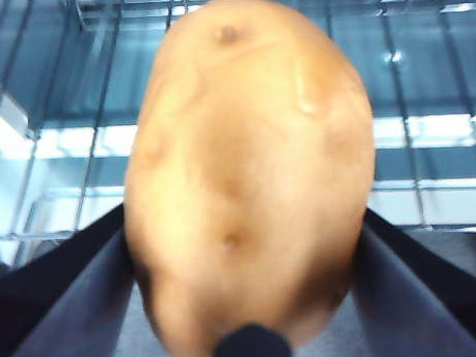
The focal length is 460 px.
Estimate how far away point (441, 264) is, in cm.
9.4
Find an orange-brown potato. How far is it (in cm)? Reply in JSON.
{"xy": [251, 181], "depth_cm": 8.4}
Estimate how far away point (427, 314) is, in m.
0.089
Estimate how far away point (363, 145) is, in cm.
9.5
